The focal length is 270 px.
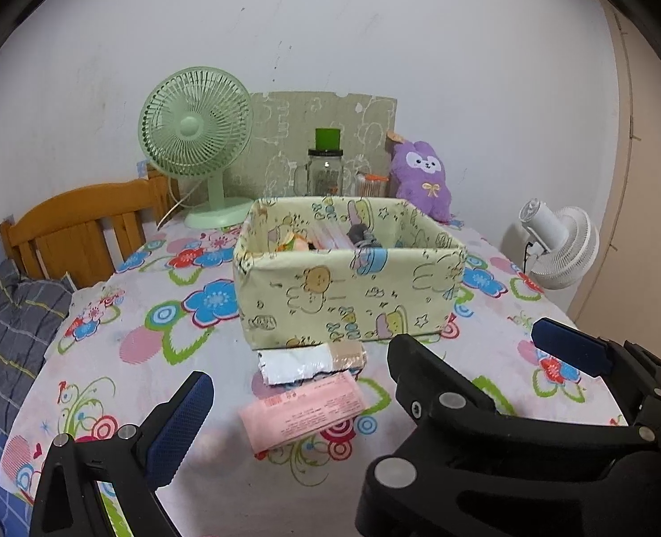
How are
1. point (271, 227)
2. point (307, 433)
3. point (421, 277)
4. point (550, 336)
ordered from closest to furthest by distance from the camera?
1. point (550, 336)
2. point (307, 433)
3. point (421, 277)
4. point (271, 227)

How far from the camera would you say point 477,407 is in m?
0.05

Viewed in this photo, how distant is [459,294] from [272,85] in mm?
600

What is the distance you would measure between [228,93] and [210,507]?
523 mm

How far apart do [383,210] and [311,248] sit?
0.382 ft

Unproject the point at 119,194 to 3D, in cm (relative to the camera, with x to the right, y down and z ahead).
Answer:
(-56.8, -21.9, 56.6)

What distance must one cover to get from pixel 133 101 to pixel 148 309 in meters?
0.61

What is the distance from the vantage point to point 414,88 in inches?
22.39

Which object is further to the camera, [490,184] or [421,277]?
[490,184]

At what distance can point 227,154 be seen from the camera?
437 mm

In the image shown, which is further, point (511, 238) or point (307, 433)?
point (511, 238)

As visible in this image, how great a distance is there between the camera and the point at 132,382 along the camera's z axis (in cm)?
18.7

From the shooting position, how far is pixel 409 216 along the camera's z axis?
12.64 inches

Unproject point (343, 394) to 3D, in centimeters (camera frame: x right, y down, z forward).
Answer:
(1.0, 9.3, 18.8)

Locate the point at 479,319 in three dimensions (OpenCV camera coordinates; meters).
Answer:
(0.176, 0.056, 0.286)

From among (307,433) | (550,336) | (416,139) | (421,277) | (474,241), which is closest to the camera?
(550,336)

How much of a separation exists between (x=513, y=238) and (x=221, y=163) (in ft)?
3.00

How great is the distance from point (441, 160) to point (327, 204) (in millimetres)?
511

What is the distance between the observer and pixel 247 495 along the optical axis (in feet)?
0.40

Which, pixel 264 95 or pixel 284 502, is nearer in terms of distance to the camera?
pixel 284 502

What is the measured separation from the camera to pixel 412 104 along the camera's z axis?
1.938ft

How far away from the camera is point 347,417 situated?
0.580 ft

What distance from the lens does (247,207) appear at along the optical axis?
1.822 feet
